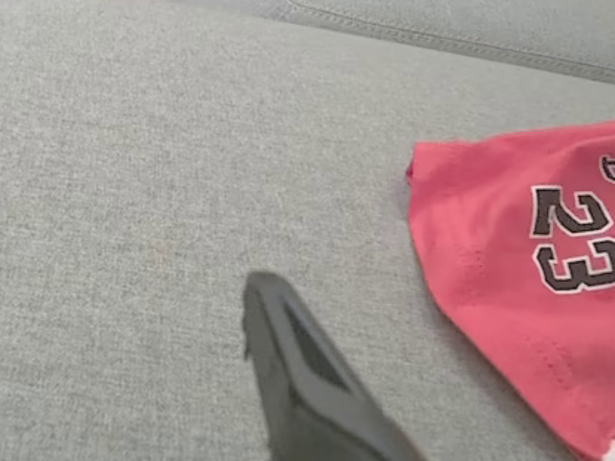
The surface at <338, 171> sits 28.9 centimeters from the camera.
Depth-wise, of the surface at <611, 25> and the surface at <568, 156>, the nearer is the surface at <568, 156>.
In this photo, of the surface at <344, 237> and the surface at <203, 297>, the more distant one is the surface at <344, 237>.
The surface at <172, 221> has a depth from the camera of 23.4 centimeters.
